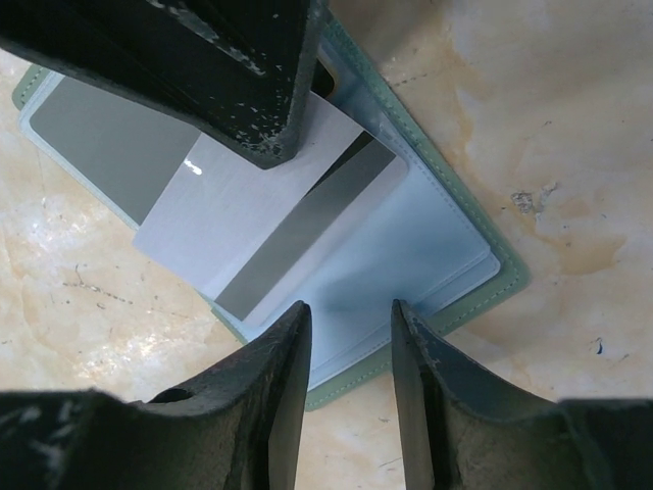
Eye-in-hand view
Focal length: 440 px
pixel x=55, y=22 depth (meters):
0.079
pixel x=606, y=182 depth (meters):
0.125
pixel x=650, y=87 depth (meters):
0.114
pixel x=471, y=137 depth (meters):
0.132
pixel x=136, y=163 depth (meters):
0.152
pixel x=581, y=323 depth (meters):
0.141
